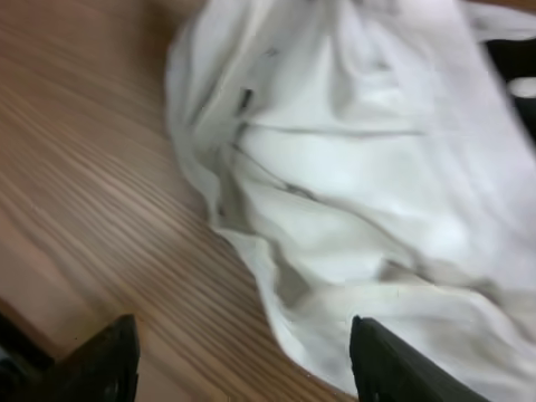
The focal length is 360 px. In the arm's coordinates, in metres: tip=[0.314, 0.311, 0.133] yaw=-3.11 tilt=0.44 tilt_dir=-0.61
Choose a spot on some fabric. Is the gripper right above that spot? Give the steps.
Fabric: at (359, 154)
Going straight down, the gripper lands at: (330, 225)
Error right in the picture ~ 0.014 m
Error up in the picture ~ 0.042 m
Picture right, in the arm's axes = (cos(yaw), sin(yaw)) = (cos(-3.11), sin(-3.11)) = (-1.000, -0.032)
Picture up, in the arm's axes = (-sin(yaw), cos(yaw)) = (0.032, -1.000)
Move = error right * picture right + error up * picture up = 0.014 * (-1.000, -0.032) + 0.042 * (0.032, -1.000) = (-0.013, -0.042) m
Goal = tip + move = (0.314, 0.311) + (-0.013, -0.042) = (0.301, 0.269) m
Length of the move = sqrt((-0.013)**2 + (-0.042)**2) = 0.044 m
Lined up (within 0.02 m)? 0.044 >= 0.02, so no
